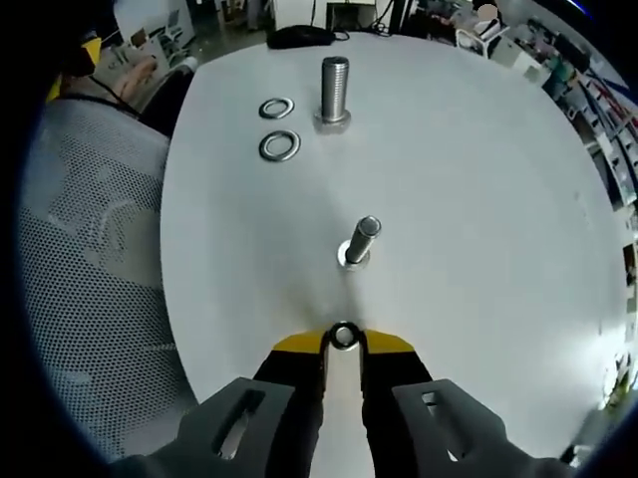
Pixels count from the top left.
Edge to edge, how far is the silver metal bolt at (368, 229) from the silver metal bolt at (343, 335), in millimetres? 39
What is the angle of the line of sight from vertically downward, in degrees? 17
